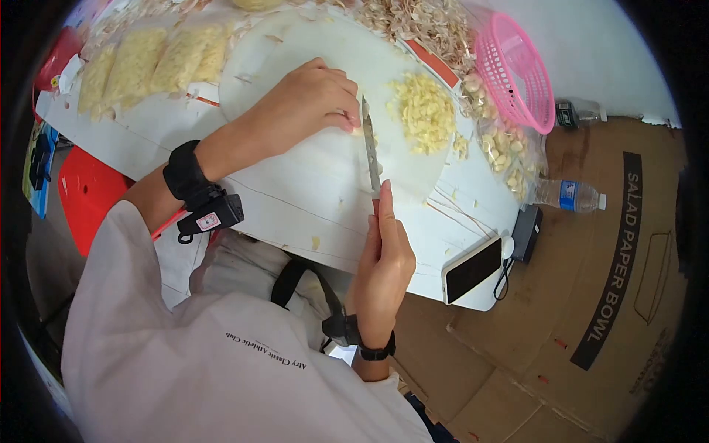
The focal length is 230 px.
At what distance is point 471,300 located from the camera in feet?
1.443

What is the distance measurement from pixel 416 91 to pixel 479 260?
409 mm

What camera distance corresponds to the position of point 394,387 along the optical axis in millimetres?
286

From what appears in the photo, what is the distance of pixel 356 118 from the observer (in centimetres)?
21.1

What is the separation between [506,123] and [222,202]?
0.478 m

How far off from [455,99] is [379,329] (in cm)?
35.8

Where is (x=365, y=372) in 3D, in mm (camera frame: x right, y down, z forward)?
(26, 228, 287)

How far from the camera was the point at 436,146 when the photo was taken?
0.291m

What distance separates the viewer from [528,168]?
0.368 metres

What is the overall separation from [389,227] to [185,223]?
207 millimetres

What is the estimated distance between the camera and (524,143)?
0.323 m

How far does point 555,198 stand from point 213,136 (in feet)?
1.984

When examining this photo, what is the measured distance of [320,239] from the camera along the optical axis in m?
0.266

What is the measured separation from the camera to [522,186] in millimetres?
368

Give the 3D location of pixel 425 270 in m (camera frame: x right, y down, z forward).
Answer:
(0.121, 0.078, 0.338)

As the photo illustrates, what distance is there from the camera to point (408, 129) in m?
0.274

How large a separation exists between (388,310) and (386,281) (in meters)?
0.042

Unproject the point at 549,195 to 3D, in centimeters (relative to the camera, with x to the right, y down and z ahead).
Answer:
(46.2, -6.1, 36.6)
